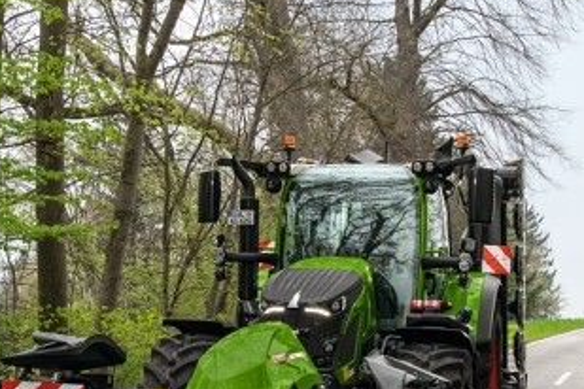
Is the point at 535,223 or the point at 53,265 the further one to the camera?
the point at 535,223

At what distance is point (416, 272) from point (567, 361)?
53.8 ft

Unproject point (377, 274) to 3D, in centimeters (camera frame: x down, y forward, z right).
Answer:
(64, 734, 68)

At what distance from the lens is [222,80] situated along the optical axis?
14854 mm

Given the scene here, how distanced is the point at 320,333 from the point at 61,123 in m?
5.03

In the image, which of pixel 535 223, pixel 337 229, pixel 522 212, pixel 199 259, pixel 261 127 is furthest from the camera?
pixel 535 223

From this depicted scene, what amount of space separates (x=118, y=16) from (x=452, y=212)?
6.54 meters

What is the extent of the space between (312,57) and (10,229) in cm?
798

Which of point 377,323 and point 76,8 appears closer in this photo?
point 377,323

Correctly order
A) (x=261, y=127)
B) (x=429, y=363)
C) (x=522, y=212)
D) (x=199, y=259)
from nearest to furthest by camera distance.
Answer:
(x=429, y=363) → (x=522, y=212) → (x=261, y=127) → (x=199, y=259)

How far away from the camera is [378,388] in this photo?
5076mm

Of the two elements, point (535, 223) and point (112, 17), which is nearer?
point (112, 17)

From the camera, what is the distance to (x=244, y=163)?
784 centimetres

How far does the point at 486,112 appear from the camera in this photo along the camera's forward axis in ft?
76.4

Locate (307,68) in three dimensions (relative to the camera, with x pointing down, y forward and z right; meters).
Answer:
(-2.19, 16.55, 0.26)

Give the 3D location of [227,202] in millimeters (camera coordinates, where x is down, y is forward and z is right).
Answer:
(179, 17911, -1249)

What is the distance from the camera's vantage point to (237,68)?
1538cm

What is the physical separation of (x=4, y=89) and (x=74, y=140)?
1.32 meters

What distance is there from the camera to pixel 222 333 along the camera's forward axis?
6804 mm

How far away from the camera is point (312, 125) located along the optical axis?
62.1 feet

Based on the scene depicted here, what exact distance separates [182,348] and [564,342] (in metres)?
25.9

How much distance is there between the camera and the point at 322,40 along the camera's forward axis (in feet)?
56.5

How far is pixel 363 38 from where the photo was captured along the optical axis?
65.5 feet
